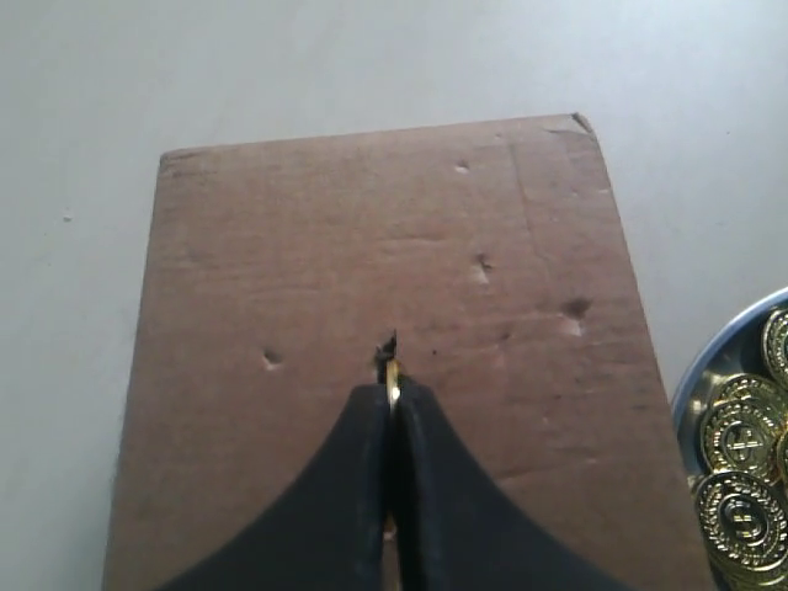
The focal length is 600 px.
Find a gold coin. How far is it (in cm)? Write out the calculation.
Pixel: (740, 434)
Endpoints: (701, 438), (776, 442)
Size in pixels = √((776 - 701)² + (442 - 438)²) = 75 px
Actual size ≈ 2.7 cm
Distance from the camera = focal length · actual size / size in pixels = 600 · 2.7 / 75 = 21.6 cm
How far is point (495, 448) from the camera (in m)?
0.139
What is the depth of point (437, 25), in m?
0.342
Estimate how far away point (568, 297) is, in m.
0.155
